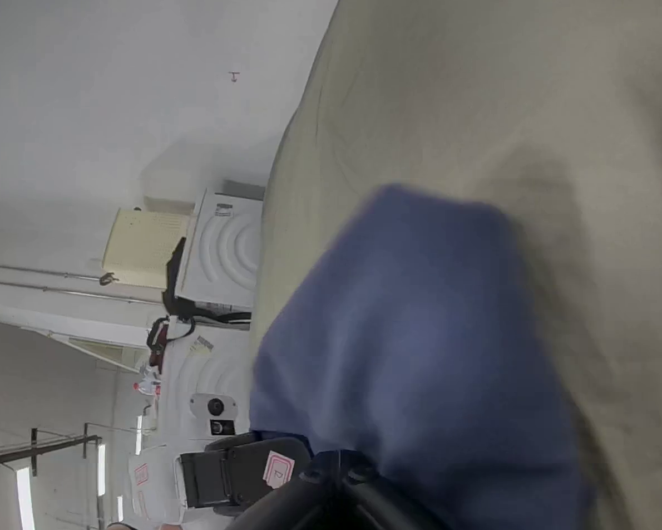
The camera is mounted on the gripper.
Estimate the distance that separates the spot at pixel (x=401, y=119) and the spot at pixel (x=180, y=310).
A) 995 cm
B) 256 cm
C) 130 cm
D) 504 cm
Answer:
C
So how far away from us is the spot at pixel (x=401, y=119) in this picture?
A) 18 cm
B) 8 cm
Answer:
A
Looking at this photo, what's the depth of the spot at pixel (x=180, y=310)?
A) 124 cm
B) 179 cm
C) 86 cm
Answer:
A
If I drew a straight line from the spot at pixel (x=189, y=338) to the spot at pixel (x=73, y=448), how long would it be?
A) 1431 cm
B) 803 cm
C) 451 cm
D) 253 cm
Answer:
C
So how far away from us is the spot at pixel (x=538, y=212) in this picture?
A) 80 cm
B) 8 cm
C) 17 cm
D) 37 cm
Answer:
B
Which sits further from the lens, the spot at pixel (x=277, y=143) or the spot at pixel (x=73, y=448)?
A) the spot at pixel (x=73, y=448)
B) the spot at pixel (x=277, y=143)
Answer:
A
